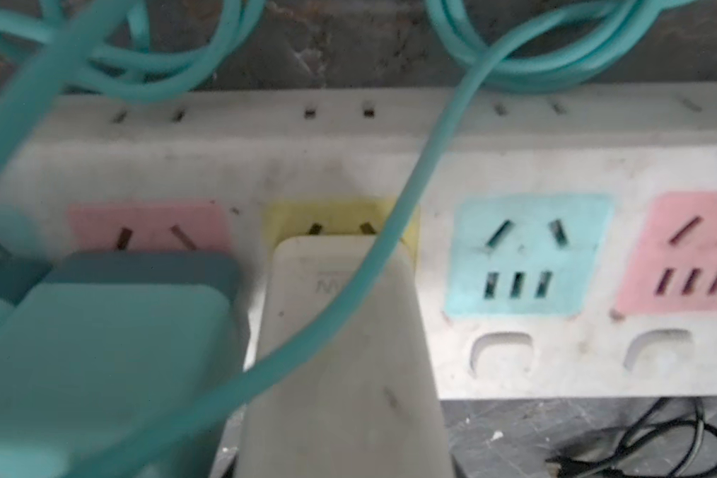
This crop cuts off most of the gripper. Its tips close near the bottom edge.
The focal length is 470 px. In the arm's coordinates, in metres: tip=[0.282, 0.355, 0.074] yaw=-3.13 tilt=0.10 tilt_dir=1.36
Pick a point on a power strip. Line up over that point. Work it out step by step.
Power strip: at (651, 142)
Going straight down, the gripper lands at: (344, 256)
Gap right in the picture ~ 0.063 m
Gap up in the picture ~ 0.050 m
Picture right, in the arm's axes = (cos(yaw), sin(yaw)) = (cos(-3.13), sin(-3.13)) = (-1.000, -0.012)
Picture up, in the arm's axes = (-sin(yaw), cos(yaw)) = (0.012, -1.000)
Move = gap right * picture right + gap up * picture up = 0.063 * (-1.000, -0.012) + 0.050 * (0.012, -1.000) = (-0.062, -0.051) m
Target = tip + move = (0.282, 0.355) + (-0.062, -0.051) = (0.220, 0.304) m
Distance to move = sqrt((-0.062)**2 + (-0.051)**2) = 0.080 m
Lined up before the move (within 0.02 m)? 0.080 >= 0.02, so no
